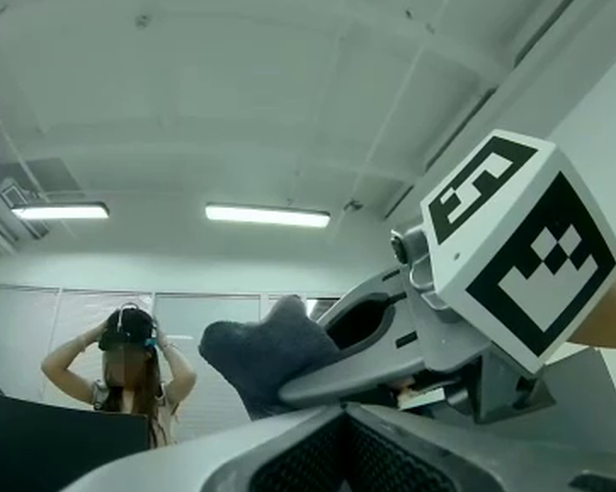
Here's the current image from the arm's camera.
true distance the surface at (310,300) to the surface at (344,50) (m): 2.51
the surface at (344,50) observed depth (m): 1.90
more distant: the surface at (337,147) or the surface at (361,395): surface at (337,147)
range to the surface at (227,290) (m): 2.81
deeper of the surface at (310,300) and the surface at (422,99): surface at (310,300)
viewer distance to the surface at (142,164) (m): 2.75
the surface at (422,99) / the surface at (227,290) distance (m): 2.88
